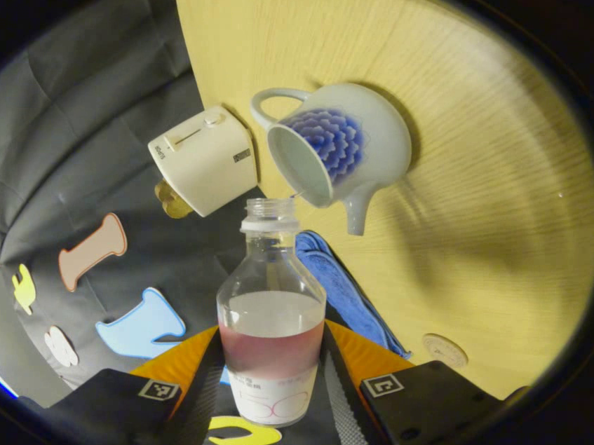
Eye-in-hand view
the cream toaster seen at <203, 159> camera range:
30.8 cm
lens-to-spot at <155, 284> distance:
46.9 cm
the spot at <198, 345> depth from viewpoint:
10.0 cm
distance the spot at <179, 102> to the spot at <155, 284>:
57.5 cm
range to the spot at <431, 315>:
24.0 cm
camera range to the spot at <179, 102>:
48.2 cm
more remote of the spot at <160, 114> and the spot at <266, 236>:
The spot at <160, 114>
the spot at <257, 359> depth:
9.6 cm
